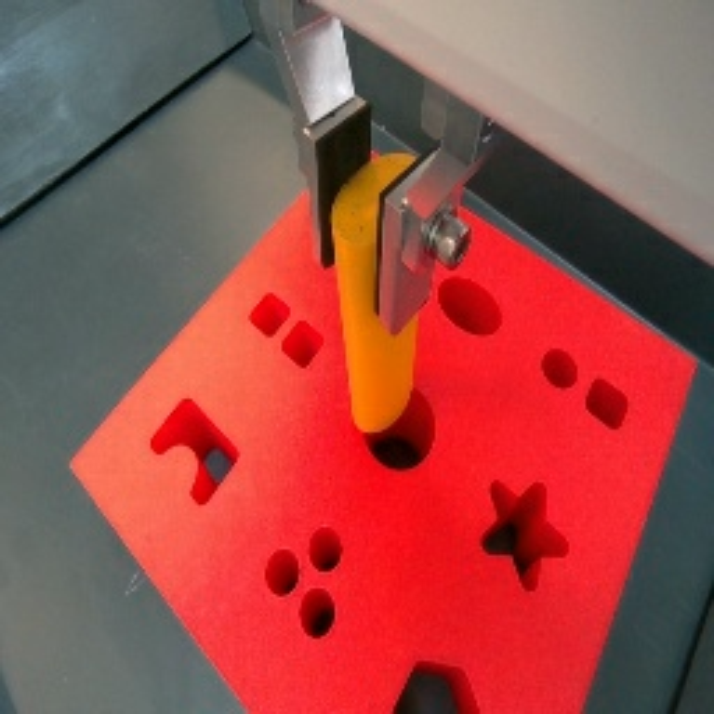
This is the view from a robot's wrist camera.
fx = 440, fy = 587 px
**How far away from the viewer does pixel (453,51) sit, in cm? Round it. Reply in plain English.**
In camera coordinates, pixel (453,51) has a depth of 7 centimetres.

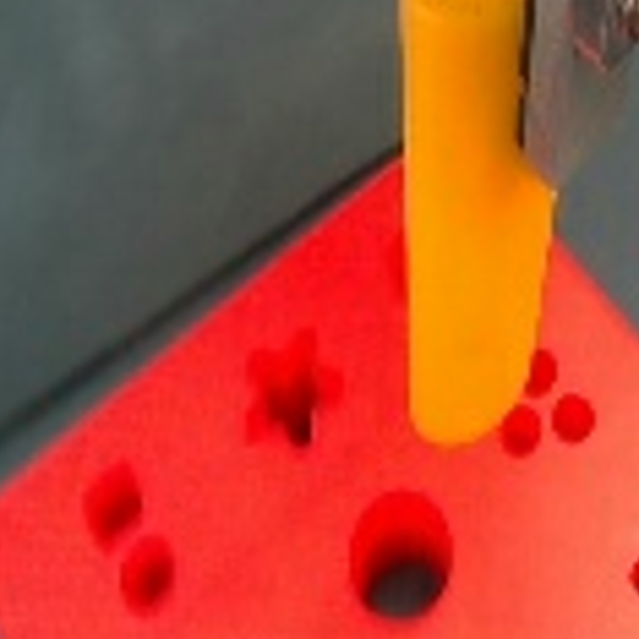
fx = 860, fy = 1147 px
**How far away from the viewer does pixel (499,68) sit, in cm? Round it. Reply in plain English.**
In camera coordinates, pixel (499,68) has a depth of 13 centimetres.

